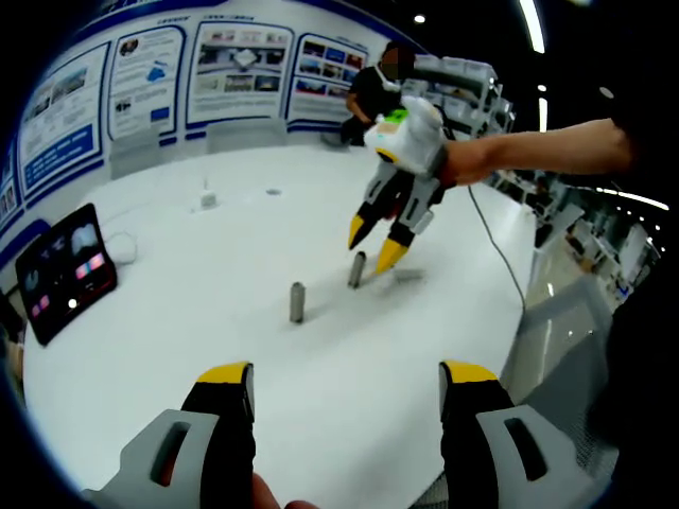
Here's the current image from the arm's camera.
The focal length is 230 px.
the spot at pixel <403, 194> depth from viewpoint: 27 cm
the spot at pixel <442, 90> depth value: 272 cm
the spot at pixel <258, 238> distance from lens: 37 cm
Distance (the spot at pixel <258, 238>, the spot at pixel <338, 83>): 254 cm
